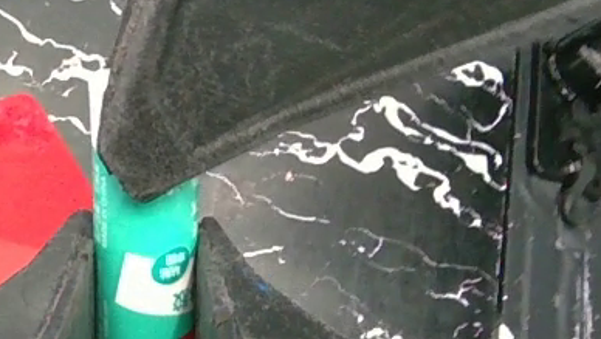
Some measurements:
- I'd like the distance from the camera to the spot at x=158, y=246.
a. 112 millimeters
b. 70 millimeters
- a.
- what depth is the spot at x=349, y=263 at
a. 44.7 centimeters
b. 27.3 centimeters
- a.
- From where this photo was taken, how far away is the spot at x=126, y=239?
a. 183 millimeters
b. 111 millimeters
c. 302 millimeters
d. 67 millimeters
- b.
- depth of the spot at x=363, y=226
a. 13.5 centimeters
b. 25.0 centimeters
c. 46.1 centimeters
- c.
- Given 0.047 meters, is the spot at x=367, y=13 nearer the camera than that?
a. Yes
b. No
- b.
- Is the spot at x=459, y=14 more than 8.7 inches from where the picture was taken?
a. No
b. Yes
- a.
